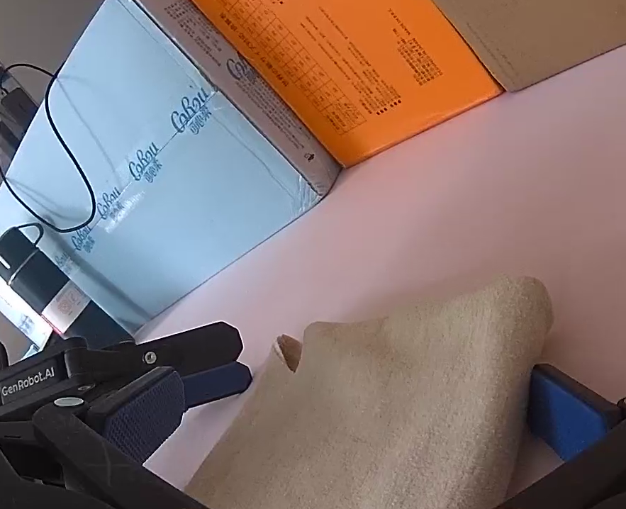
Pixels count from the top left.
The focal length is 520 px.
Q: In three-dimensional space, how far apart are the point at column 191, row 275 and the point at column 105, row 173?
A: Around 15.9 cm, point to point.
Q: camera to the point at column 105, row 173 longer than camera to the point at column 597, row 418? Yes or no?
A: Yes
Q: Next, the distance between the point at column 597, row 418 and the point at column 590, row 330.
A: They're about 6.8 cm apart.
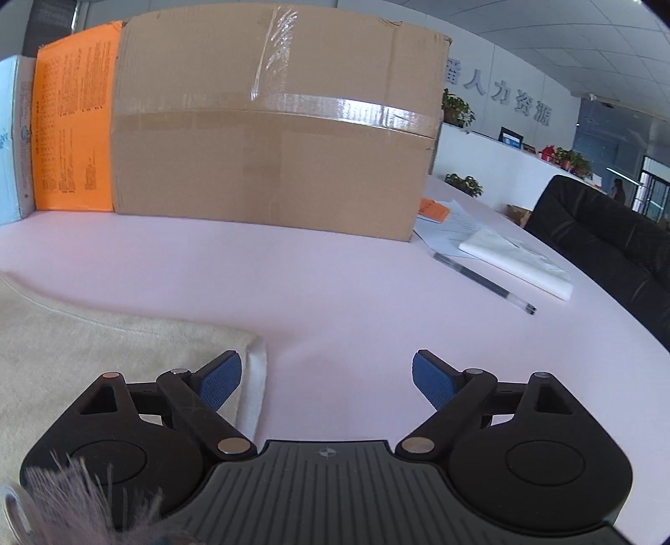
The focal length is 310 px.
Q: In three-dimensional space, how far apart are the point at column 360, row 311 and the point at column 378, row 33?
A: Around 31.8 cm, point to point.
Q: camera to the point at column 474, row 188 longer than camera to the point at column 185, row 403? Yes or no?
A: Yes
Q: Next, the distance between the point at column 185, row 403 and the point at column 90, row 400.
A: They're about 3.1 cm apart.
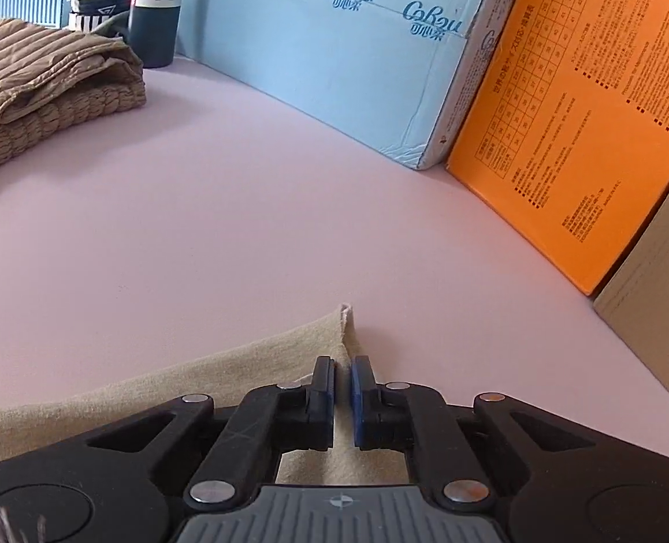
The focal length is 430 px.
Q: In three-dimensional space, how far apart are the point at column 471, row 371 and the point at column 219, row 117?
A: Around 33.0 cm, point to point.
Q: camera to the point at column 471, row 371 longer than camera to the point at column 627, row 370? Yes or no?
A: No
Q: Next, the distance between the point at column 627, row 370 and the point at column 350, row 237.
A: They're about 24.1 cm apart.
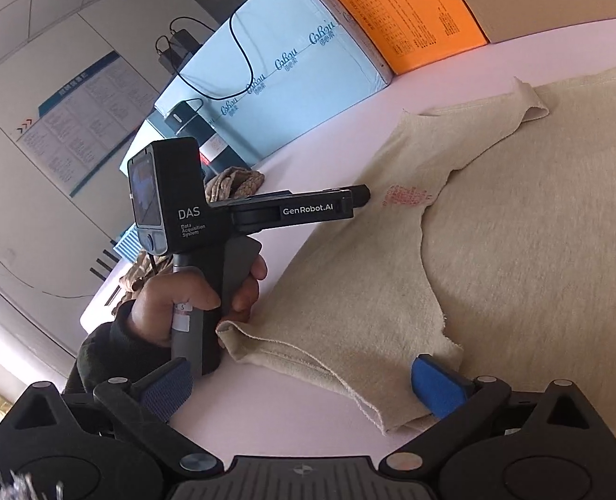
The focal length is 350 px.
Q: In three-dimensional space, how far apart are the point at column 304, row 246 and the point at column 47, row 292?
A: Around 251.1 cm, point to point.
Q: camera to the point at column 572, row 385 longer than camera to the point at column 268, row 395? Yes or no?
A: No
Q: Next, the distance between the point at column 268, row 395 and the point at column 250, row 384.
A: They're about 2.4 cm apart.
